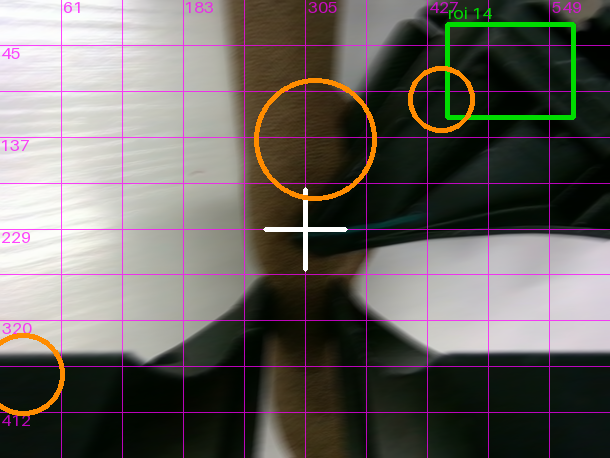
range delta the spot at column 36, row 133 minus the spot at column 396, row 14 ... -3.6 cm
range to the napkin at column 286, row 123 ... 12.2 cm
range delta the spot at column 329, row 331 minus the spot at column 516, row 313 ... -9.9 cm
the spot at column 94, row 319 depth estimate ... 14.0 cm
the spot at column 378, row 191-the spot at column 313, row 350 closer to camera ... The spot at column 378, row 191
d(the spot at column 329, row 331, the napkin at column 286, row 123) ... 7.7 cm
